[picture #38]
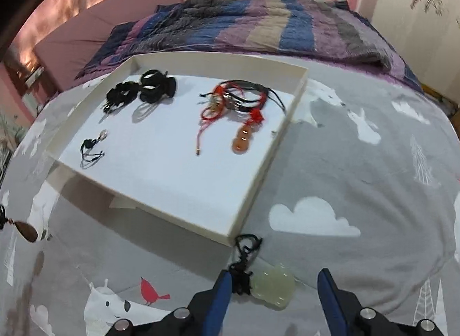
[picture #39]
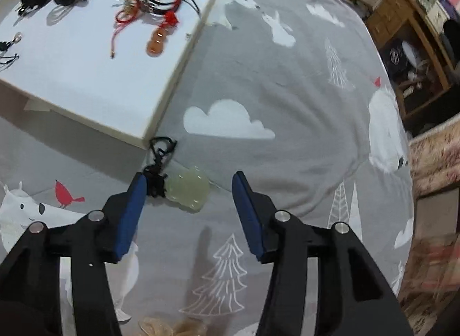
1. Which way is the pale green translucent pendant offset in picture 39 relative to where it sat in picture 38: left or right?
Left.
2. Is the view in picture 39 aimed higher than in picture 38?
No.
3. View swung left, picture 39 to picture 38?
Yes.
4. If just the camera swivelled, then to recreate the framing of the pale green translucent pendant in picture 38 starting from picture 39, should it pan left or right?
Left.
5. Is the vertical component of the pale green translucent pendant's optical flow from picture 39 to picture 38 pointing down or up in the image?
Down.
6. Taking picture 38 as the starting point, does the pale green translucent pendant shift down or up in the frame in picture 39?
Up.
